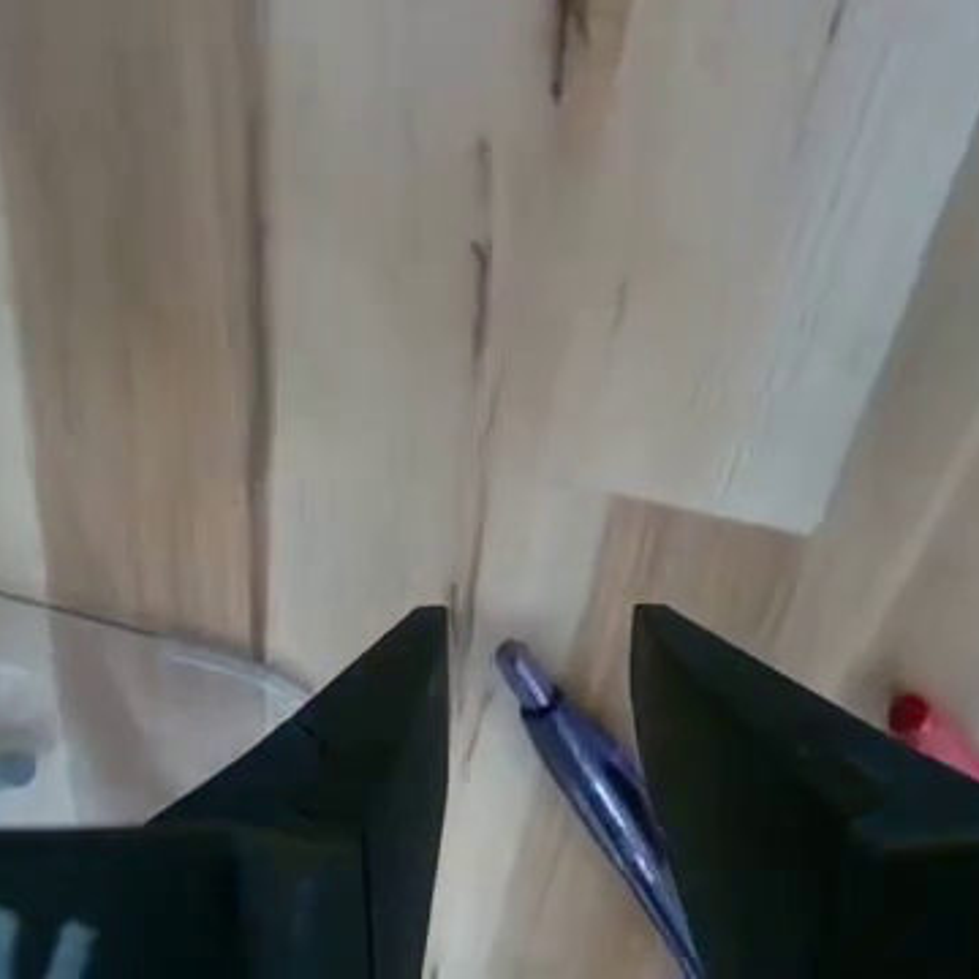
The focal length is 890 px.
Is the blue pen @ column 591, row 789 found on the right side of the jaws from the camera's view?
Yep.
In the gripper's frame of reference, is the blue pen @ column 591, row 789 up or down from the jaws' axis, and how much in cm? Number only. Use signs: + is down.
5.1
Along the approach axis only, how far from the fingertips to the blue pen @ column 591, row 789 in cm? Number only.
3.6
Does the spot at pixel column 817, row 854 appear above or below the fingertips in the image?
Below.
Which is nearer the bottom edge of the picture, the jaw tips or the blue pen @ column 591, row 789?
The blue pen @ column 591, row 789.
